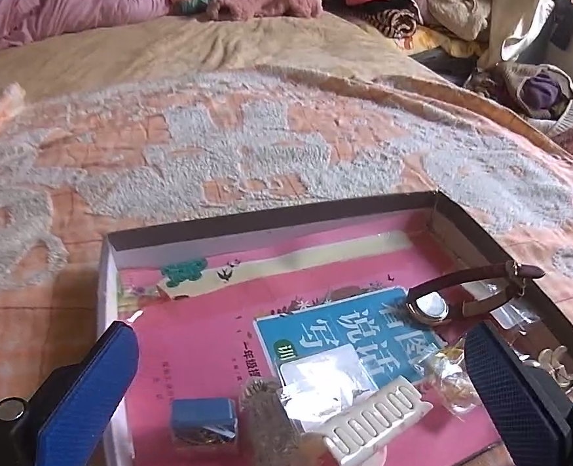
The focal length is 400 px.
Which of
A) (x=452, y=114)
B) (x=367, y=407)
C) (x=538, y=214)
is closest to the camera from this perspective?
(x=367, y=407)

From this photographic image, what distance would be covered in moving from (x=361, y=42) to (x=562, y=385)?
1.056 meters

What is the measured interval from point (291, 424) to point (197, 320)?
0.115 meters

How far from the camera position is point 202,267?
0.313 metres

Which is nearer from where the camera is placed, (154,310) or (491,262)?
(154,310)

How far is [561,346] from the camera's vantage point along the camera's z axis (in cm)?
22.8

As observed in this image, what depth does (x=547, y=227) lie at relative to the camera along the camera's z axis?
15.68 inches

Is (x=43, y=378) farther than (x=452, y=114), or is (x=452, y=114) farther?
(x=452, y=114)

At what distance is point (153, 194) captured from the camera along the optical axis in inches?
15.30

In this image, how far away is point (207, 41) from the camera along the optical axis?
939 millimetres

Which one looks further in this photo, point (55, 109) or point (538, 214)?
point (55, 109)

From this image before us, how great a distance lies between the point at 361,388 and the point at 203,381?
0.313 feet

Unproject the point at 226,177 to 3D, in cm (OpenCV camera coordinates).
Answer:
(-6.4, -5.9, 42.6)

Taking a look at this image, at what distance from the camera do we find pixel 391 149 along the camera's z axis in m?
0.513

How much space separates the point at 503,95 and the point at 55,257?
1.605 meters

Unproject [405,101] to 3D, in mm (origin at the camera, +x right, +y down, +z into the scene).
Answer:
(201, -222, 642)

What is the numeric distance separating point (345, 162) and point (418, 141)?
0.463ft

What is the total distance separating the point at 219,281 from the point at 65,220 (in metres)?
0.168

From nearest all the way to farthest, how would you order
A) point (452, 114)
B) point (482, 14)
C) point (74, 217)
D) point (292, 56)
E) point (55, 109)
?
point (74, 217), point (55, 109), point (452, 114), point (292, 56), point (482, 14)

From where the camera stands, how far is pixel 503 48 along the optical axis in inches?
54.89

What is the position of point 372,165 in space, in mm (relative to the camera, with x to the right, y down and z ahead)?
(103, -81, 476)

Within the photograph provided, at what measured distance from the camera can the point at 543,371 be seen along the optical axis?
0.077 meters

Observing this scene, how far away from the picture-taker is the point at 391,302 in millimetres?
295
